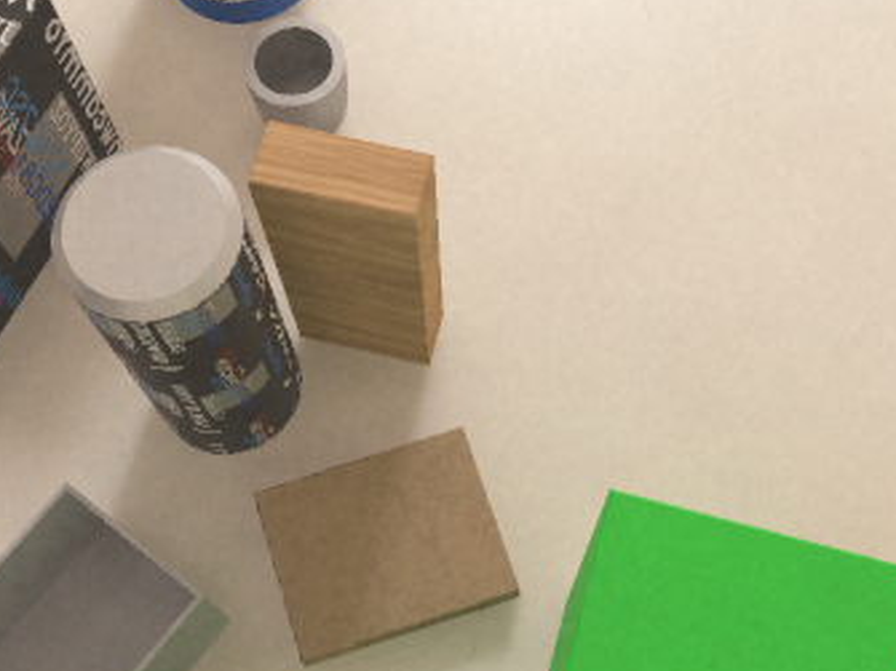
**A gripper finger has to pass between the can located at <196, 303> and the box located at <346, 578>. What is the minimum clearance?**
1.8 centimetres.

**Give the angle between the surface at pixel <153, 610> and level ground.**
0°.

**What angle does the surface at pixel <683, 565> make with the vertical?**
90°.

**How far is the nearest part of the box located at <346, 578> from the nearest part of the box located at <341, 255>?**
2.9 centimetres.

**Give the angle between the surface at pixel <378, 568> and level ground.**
0°.

